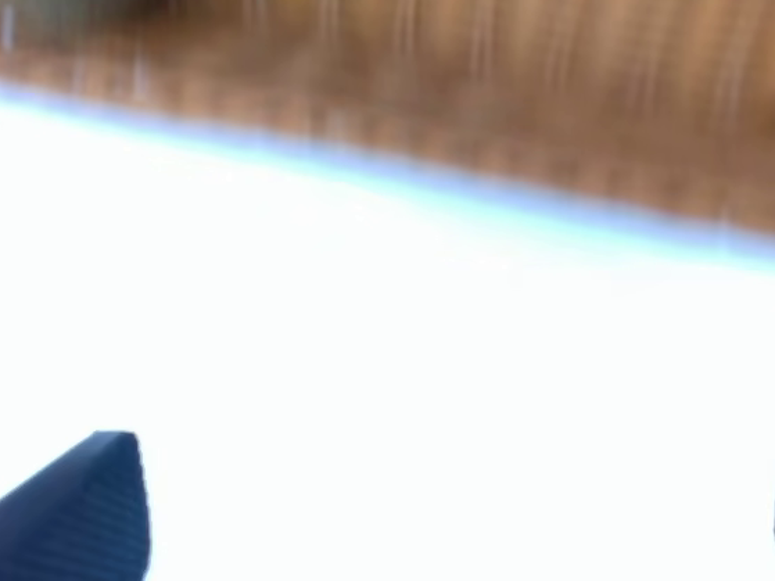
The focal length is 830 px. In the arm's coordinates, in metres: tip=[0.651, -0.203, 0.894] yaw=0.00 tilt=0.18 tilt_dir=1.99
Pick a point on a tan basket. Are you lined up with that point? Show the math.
Tan basket: at (545, 96)
Going straight down, the gripper lands at: (479, 230)
Error right in the image ≈ 0.019 m
Error up in the image ≈ 0.046 m
Image right, in the arm's axes = (cos(yaw), sin(yaw)) = (cos(0.00), sin(0.00)) = (1.000, 0.000)
Image up, in the arm's axes = (-sin(yaw), cos(yaw)) = (0.000, 1.000)
Move = error right * image right + error up * image up = 0.019 * (1.000, 0.000) + 0.046 * (0.000, 1.000) = (0.019, 0.046) m
Goal = tip + move = (0.651, -0.203) + (0.019, 0.046) = (0.670, -0.157) m
Length of the move = sqrt(0.019^2 + 0.046^2) = 0.050 m
Lined up (within 0.02 m)? 0.050 >= 0.02, so no
